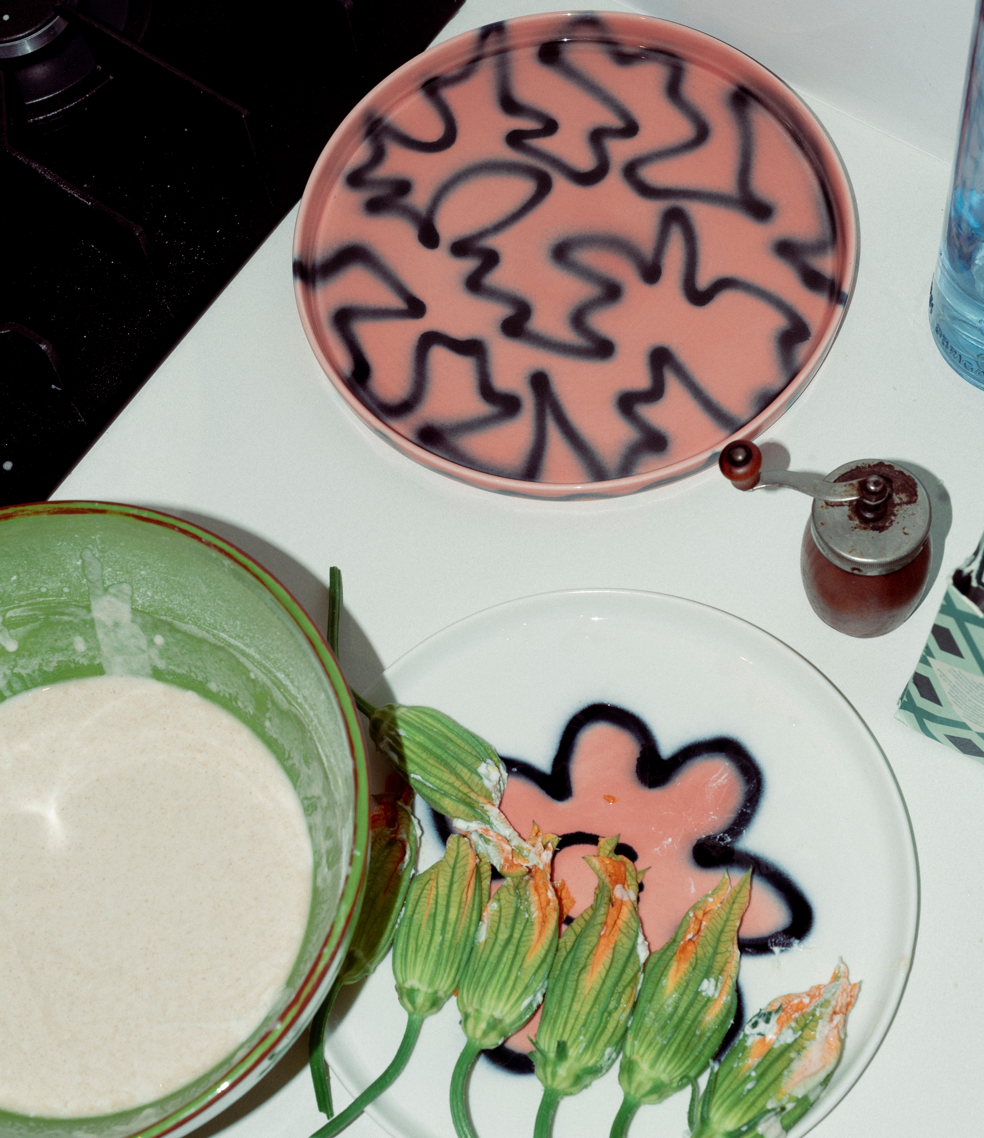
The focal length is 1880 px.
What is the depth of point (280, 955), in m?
0.847
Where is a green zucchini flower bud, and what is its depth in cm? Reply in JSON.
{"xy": [372, 915], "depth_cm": 89.4}
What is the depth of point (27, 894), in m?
0.882
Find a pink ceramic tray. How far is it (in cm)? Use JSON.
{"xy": [576, 254], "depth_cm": 101.2}
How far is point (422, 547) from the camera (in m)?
0.985
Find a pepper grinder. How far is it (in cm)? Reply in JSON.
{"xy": [852, 537], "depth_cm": 86.2}
